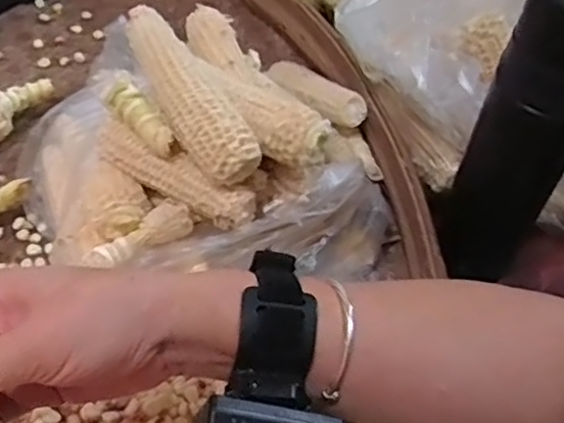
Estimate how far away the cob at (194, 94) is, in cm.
40.4
